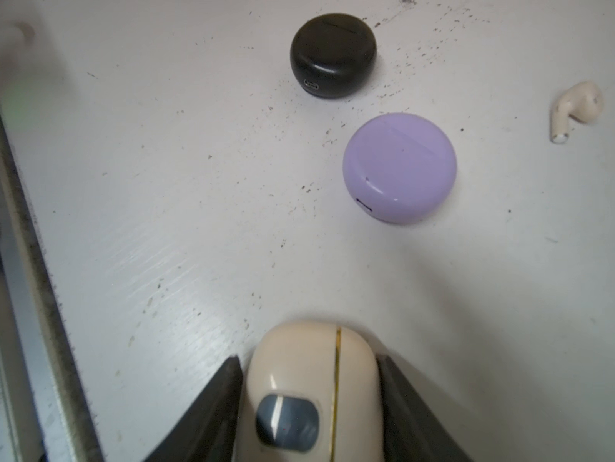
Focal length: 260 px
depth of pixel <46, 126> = 0.158 metres
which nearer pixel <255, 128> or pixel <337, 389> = pixel <337, 389>
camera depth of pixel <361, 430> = 0.074 metres
